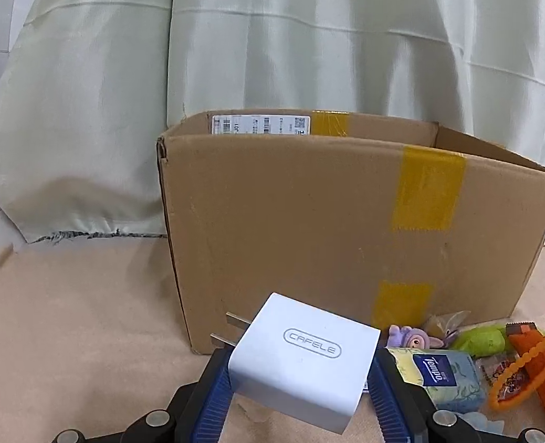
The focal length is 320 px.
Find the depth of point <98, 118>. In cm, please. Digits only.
33.0
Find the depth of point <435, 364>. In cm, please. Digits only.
19.0
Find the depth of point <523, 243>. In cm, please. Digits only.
22.3
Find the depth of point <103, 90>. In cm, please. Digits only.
31.6
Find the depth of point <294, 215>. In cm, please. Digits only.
19.4
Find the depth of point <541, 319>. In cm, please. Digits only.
26.0
